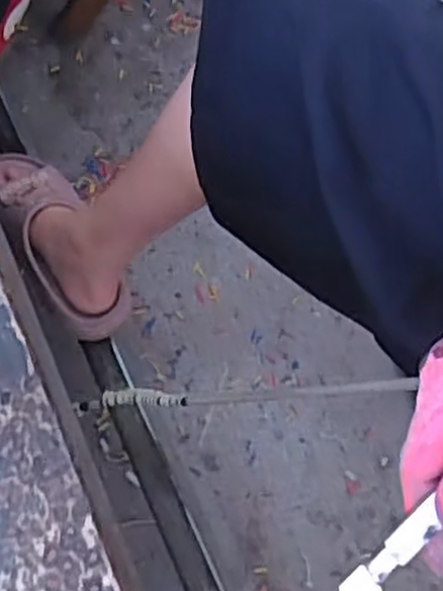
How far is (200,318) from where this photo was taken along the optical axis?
0.949 meters

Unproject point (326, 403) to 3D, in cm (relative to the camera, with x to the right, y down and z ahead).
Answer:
(12.9, 12.3, 90.6)

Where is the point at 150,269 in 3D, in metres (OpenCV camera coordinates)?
(-0.095, -0.040, 0.971)

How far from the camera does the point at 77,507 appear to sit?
363 mm

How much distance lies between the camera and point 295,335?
3.052 feet

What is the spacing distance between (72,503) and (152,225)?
0.352 meters

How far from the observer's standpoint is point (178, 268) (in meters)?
0.964

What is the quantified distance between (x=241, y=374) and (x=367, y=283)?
437 mm

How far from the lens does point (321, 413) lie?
0.905 metres

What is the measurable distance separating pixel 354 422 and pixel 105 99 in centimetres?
57.4

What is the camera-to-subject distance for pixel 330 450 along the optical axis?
89.5 centimetres

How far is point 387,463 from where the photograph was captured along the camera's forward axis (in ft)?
2.901

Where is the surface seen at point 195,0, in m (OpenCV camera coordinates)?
(-0.042, -0.477, 1.075)

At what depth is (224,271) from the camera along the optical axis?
0.954 m

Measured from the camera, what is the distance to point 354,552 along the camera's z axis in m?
0.871
